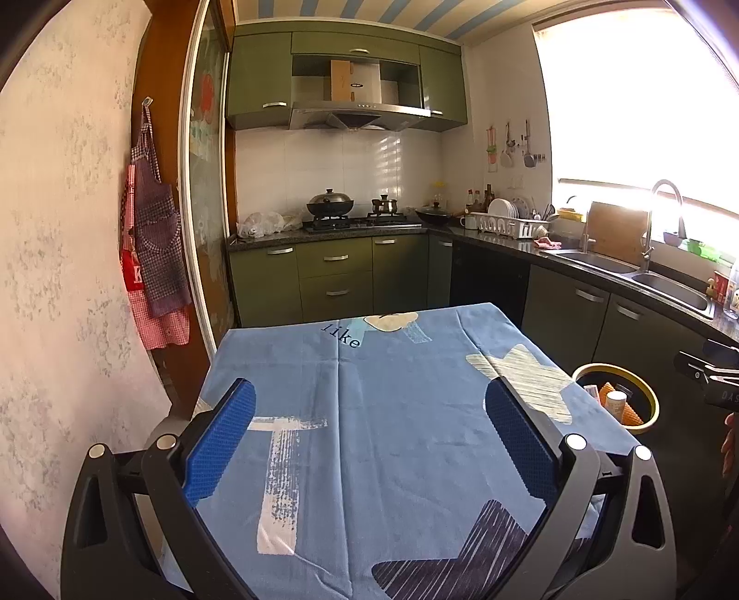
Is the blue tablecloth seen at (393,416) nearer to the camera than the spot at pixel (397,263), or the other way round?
The closer one is the blue tablecloth seen at (393,416).
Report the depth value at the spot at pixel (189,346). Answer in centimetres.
Approximately 105.6 centimetres.
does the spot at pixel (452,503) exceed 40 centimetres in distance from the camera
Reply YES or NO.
NO.
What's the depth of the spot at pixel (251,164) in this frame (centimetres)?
About 180.3 centimetres from the camera.
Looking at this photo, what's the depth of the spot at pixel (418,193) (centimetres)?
Roughly 224.3 centimetres from the viewpoint.
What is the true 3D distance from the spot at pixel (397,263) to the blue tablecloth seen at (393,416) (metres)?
They're about 1.526 metres apart.
